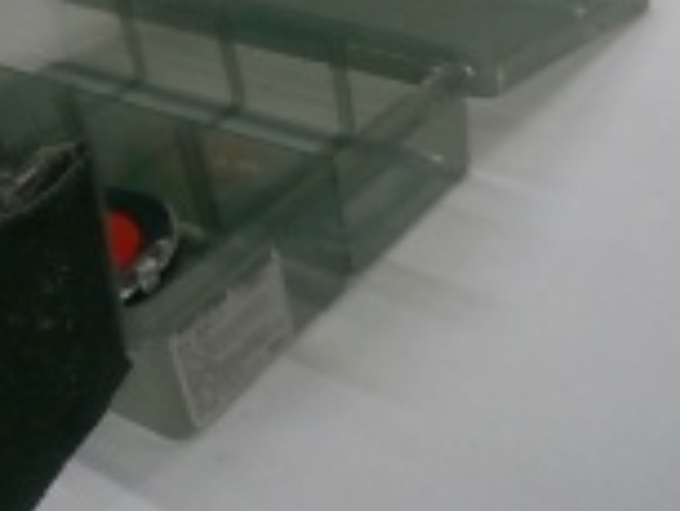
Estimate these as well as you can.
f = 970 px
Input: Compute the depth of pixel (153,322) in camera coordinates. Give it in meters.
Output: 0.210 meters
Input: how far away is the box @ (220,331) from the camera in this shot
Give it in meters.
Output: 0.223 meters
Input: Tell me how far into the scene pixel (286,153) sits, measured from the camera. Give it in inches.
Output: 9.8 inches
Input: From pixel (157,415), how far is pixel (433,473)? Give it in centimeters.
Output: 6.3 centimeters
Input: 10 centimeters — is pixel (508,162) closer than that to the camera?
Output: no
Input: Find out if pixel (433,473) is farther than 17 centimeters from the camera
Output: yes
